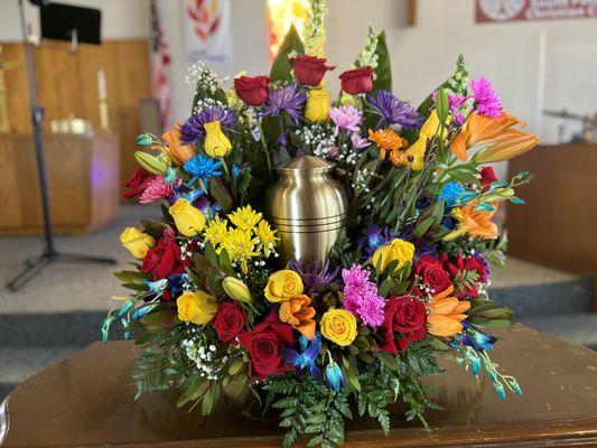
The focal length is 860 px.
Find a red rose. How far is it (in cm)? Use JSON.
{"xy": [268, 346], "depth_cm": 163.3}
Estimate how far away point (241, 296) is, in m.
1.651
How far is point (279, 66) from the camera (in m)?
1.997
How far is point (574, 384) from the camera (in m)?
1.905
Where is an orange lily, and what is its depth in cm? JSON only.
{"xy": [493, 138], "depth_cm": 170.7}
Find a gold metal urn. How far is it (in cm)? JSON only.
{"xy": [307, 208], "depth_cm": 174.0}
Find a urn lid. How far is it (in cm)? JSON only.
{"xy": [306, 165], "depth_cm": 174.6}
